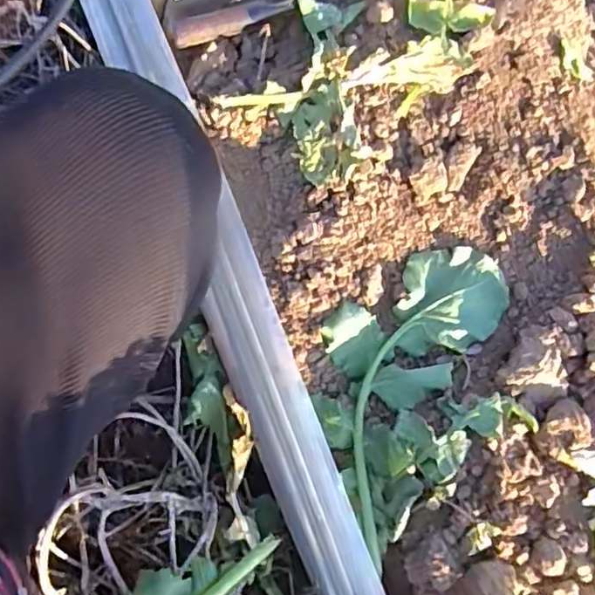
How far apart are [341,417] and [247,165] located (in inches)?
8.88

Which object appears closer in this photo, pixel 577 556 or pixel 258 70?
pixel 577 556

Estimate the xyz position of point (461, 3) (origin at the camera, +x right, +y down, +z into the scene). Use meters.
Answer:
(0.139, -0.250, 0.517)

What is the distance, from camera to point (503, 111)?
531 mm

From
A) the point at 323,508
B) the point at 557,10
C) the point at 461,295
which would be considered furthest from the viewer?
the point at 557,10

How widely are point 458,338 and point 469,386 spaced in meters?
0.039

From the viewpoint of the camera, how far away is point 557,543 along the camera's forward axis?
46.5 cm

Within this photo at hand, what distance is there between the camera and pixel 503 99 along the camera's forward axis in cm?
53.2

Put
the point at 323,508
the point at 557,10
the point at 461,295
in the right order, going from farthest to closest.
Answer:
the point at 557,10 → the point at 461,295 → the point at 323,508

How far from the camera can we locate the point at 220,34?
20.74 inches

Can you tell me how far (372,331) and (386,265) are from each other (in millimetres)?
57

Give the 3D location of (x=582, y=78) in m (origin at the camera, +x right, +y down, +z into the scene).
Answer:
(0.266, -0.204, 0.575)

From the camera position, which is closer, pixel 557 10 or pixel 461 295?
pixel 461 295

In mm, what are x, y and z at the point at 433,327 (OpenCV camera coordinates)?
(110, 24, 508)

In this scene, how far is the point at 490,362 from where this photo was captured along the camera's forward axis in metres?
0.509

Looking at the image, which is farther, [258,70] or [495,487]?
[258,70]

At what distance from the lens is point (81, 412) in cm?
35.2

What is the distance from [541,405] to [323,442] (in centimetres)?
17.3

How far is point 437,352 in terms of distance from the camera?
51.0 cm

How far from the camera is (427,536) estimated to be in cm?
46.9

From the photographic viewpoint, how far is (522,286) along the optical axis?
0.521 metres

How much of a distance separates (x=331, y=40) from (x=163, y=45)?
14.6 centimetres

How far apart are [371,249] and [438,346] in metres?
0.096
